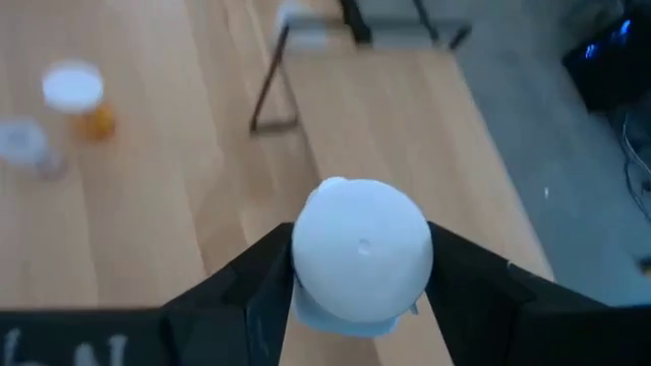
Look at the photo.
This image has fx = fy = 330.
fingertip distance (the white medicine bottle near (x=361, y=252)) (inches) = 0.9
